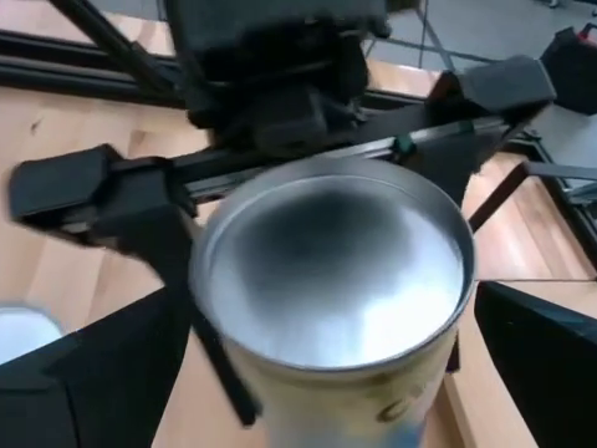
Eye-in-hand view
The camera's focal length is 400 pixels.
Need to know how much deeper point [463, 350] is than point [98, 335].
a. 23.2 centimetres
b. 42.2 centimetres
a. 23.2 centimetres
Point [143, 207] is how far from the camera?
a. 12.9 centimetres
b. 21.2 centimetres
a. 12.9 centimetres
Depth reading at point [437, 110]?
a. 20.3 centimetres
b. 14.3 centimetres
c. 10.1 centimetres
d. 7.1 centimetres
b. 14.3 centimetres
